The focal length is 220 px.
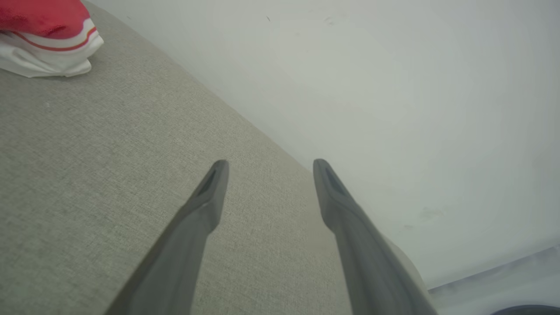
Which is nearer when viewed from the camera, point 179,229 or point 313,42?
point 179,229

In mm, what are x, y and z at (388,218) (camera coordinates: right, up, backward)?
(416, -257, -806)

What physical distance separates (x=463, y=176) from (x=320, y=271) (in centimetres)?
67.3

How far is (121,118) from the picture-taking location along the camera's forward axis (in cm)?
23.6

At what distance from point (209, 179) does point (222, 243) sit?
0.163 meters

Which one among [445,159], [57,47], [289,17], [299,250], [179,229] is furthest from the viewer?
[445,159]

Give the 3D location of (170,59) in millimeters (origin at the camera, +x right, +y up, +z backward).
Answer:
(-207, 174, -401)

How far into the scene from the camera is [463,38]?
0.487 m

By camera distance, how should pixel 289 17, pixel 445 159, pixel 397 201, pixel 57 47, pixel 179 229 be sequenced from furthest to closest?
1. pixel 397 201
2. pixel 445 159
3. pixel 289 17
4. pixel 57 47
5. pixel 179 229

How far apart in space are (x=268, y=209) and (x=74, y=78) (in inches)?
11.14

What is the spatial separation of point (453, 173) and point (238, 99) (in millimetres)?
721

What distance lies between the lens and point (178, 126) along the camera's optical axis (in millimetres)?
290

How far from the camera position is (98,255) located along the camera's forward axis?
15.4cm

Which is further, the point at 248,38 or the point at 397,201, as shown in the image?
the point at 397,201

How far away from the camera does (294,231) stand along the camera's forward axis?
32.0 cm

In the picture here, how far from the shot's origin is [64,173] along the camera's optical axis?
0.551ft

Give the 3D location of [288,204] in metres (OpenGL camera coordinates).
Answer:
(0.016, -0.088, -0.354)

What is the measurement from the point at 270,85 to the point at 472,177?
2.375 feet

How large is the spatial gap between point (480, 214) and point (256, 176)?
910 millimetres

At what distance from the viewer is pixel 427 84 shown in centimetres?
54.9

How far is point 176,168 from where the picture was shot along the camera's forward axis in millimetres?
245

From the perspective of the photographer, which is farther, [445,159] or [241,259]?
[445,159]

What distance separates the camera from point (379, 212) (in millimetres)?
793
